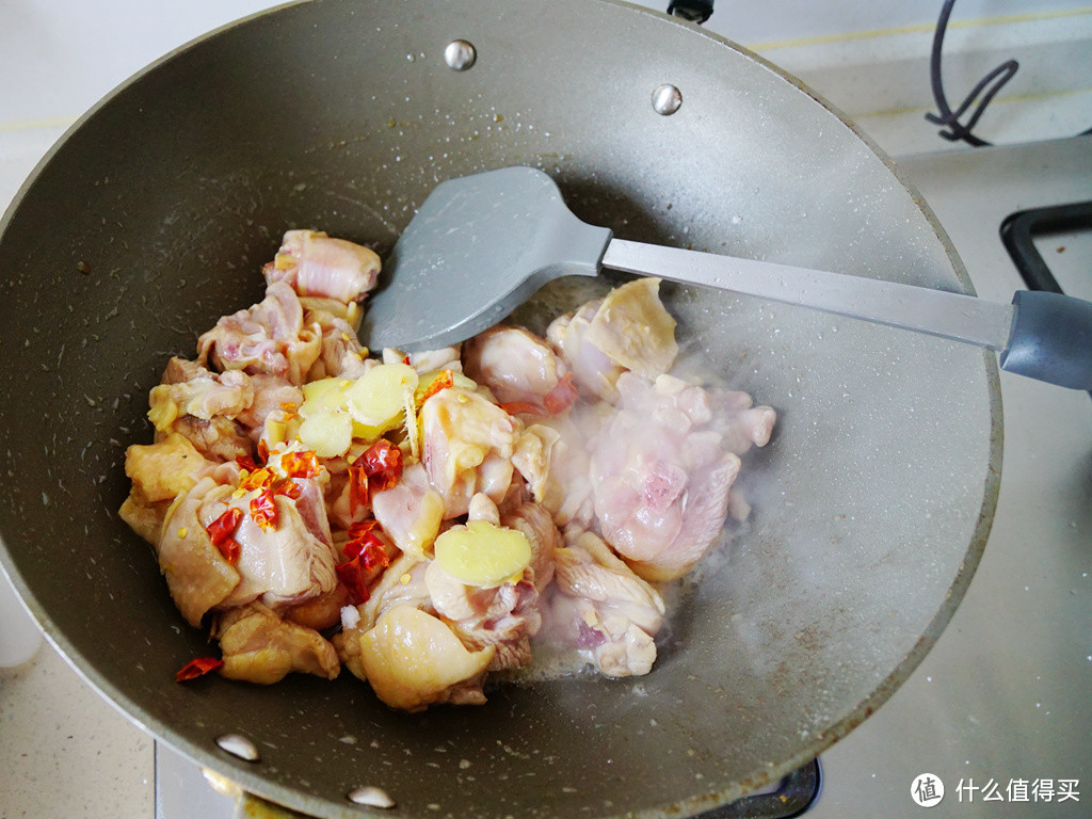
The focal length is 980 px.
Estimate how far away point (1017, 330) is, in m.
0.29
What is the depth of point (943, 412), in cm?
30.9
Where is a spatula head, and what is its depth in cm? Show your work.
Location: (476, 259)
Opposite edges: (360, 328), (565, 207)
Span in the image = sqrt((565 - 360)^2 + (328 - 207)^2) = 238 px
Real span ≈ 9.0 cm
Depth = focal length * real span / span in the image = 980 * 9.0 / 238 = 37.1 cm
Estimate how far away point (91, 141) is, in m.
0.32
